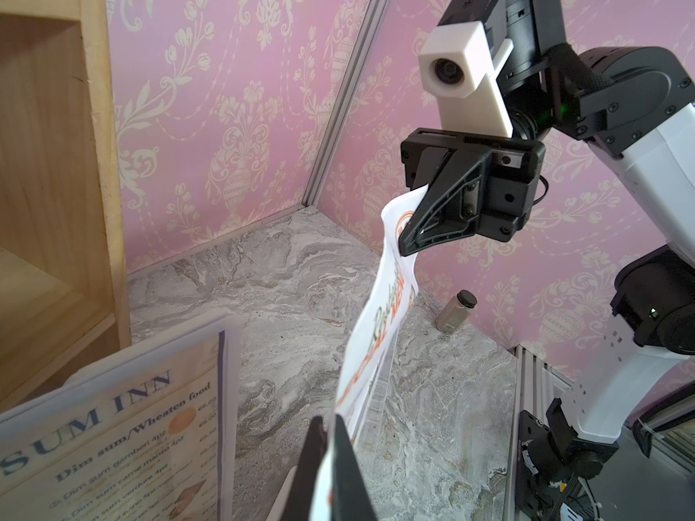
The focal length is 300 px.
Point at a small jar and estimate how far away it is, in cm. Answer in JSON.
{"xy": [458, 307], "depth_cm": 68.8}
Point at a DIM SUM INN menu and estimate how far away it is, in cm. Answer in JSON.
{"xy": [114, 453], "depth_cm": 16.9}
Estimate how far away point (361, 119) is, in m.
0.83
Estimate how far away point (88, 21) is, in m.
0.14
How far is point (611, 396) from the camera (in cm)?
39.7
